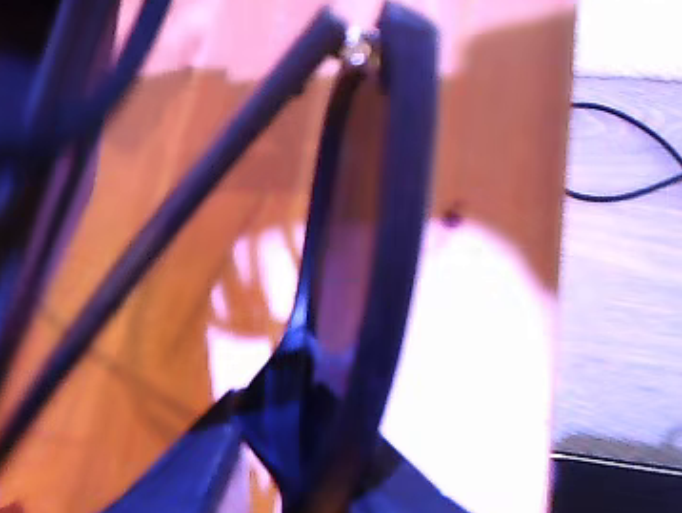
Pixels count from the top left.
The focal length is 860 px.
How far does pixel (65, 287) lie from the point of view of this shot?
[1] 0.136 m [2] 0.278 m [3] 0.066 m
2
Please report the distance between the lens and pixel (437, 302).
[1] 0.152 m [2] 0.272 m
2
What's the camera depth reading for pixel (585, 458)?
[1] 1.942 m [2] 4.002 m [3] 0.942 m [4] 0.457 m
3
What is the distance between the camera and pixel (595, 138)?
[1] 0.690 m [2] 1.208 m [3] 2.115 m
2
Straight-line distance, pixel (583, 191) to pixel (12, 338)?
[1] 1.141 m [2] 1.774 m
1
Pixel (12, 338) is how far from the camera?
[1] 0.204 m [2] 0.096 m [3] 0.435 m [4] 0.928 m
2
